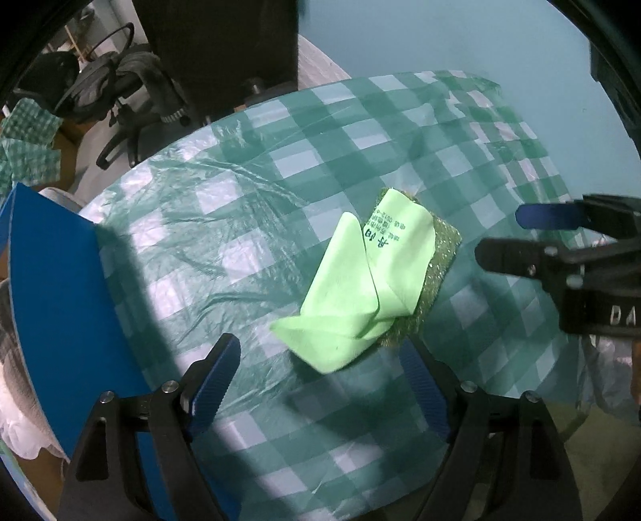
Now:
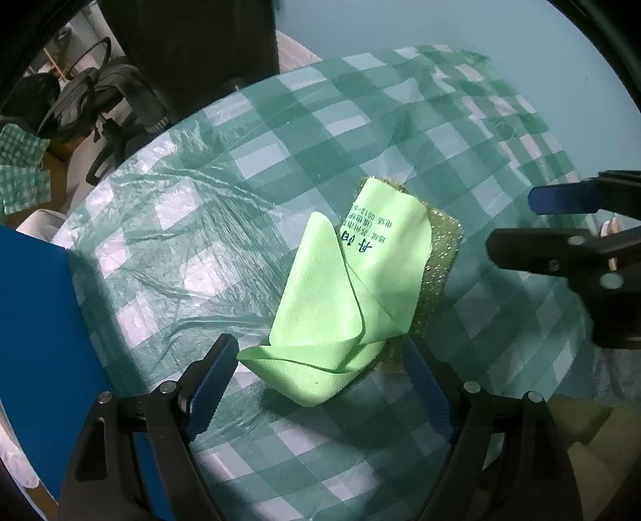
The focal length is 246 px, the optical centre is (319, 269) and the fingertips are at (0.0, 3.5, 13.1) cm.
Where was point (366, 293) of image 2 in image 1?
[382, 279]
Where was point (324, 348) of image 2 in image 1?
[347, 319]
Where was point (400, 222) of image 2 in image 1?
[411, 226]
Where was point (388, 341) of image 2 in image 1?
[396, 319]
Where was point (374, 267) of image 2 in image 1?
[389, 260]
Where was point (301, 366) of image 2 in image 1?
[325, 334]
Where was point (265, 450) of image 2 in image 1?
[281, 418]
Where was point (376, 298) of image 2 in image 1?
[389, 284]
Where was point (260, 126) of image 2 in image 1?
[297, 133]
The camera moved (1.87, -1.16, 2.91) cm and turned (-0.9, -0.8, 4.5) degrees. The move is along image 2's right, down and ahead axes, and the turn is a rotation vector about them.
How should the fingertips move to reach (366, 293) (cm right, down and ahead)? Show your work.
In image 1: (382, 279)
Lens distortion: small
Corrected for the turn = (382, 279) rotated by (0.9, 0.8, -4.5) degrees = (386, 270)
Shift in y = 270 - 293 = -23 px
Pixels from centre = 270 - 269 = 1 px
Depth = (focal length * move down - pixels from centre * move ahead) / shift = (246 * (-1.16) - 1 * 2.91) / (-23) = (-285.36 - 2.91) / (-23) = -288.27 / (-23) = 12.5 cm
Right of the camera = (x - centre x) * depth / focal length = (366 - 319) * 12.5 / 246 = 2.4 cm
Down from the camera = (y - centre y) * depth / focal length = (293 - 269) * 12.5 / 246 = 1.2 cm
Offset = (right, down, depth) - fingertips = (2.4, 1.2, 12.5) - (0.0, 3.5, 13.1) = (2.4, -2.3, -0.6) cm
Is that point where the fingertips would close? no
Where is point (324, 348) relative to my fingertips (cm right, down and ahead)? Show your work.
In image 1: (347, 319)
Lens distortion: small
Corrected for the turn = (347, 319) rotated by (0.9, 0.8, -4.5) degrees = (354, 313)
Shift in y = 313 - 348 = -35 px
Pixels from centre = 313 - 269 = 44 px
Depth = (focal length * move down - pixels from centre * move ahead) / shift = (246 * (-1.16) - 44 * 2.91) / (-35) = (-285.36 - 128.04) / (-35) = -413.4 / (-35) = 11.8 cm
Right of the camera = (x - centre x) * depth / focal length = (324 - 319) * 11.8 / 246 = 0.2 cm
Down from the camera = (y - centre y) * depth / focal length = (348 - 269) * 11.8 / 246 = 3.8 cm
Offset = (right, down, depth) - fingertips = (0.2, 3.8, 11.8) - (0.0, 3.5, 13.1) = (0.2, 0.3, -1.3) cm
Is that point where the fingertips would close? yes
